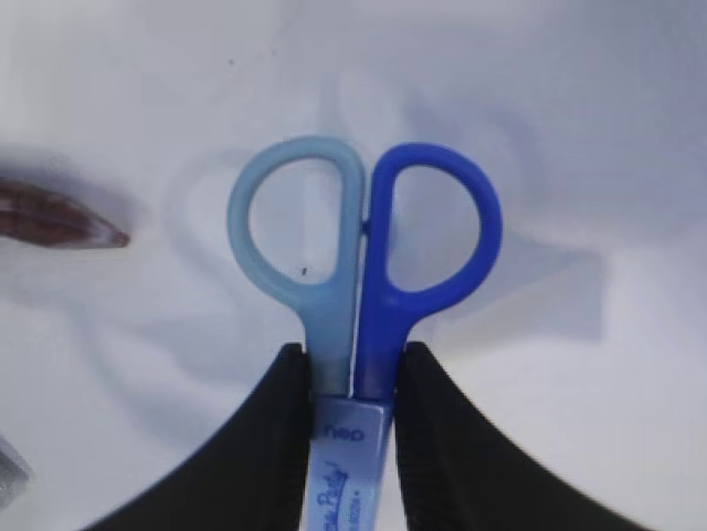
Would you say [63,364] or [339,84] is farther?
[63,364]

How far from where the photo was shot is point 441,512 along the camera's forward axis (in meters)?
0.074

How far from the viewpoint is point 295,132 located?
0.133 meters

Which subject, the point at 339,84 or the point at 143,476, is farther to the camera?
the point at 143,476

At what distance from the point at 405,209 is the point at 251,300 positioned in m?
0.049

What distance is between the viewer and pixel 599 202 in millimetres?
129

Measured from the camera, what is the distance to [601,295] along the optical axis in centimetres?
13.6

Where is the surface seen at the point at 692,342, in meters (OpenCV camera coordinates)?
(0.084, 0.024, 0.136)

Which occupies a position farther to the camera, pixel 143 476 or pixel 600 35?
pixel 143 476

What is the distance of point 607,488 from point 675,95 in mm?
104

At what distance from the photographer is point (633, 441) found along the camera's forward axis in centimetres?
14.5

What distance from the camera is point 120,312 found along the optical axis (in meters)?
0.152

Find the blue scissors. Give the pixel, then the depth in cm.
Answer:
[359,254], 11.8 cm

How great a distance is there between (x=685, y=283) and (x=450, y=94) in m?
0.073

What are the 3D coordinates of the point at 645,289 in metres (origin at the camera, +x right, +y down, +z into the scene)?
(0.071, 0.011, 0.134)

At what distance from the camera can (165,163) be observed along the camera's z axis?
139 millimetres

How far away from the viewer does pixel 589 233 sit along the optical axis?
132mm

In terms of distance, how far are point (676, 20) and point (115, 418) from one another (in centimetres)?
17.7
